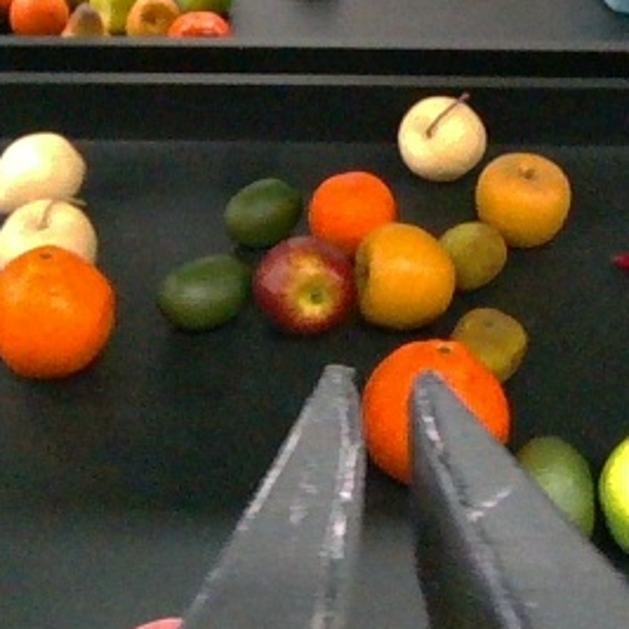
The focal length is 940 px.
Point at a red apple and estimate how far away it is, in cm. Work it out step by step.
Location: (305, 276)
Endpoints: (296, 236), (312, 334)
Size in pixels = √((312 - 296)² + (334 - 236)²) = 99 px
True size ≈ 7.8 cm
Depth = focal length × true size / size in pixels = 940 × 7.8 / 99 = 74.1 cm
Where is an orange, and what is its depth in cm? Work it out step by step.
Location: (48, 309)
Endpoints: (50, 246), (50, 378)
Size in pixels = 378 - 246 = 132 px
True size ≈ 9.8 cm
Depth = focal length × true size / size in pixels = 940 × 9.8 / 132 = 69.8 cm
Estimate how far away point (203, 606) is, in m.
0.06
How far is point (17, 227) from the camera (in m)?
0.79
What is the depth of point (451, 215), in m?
0.91
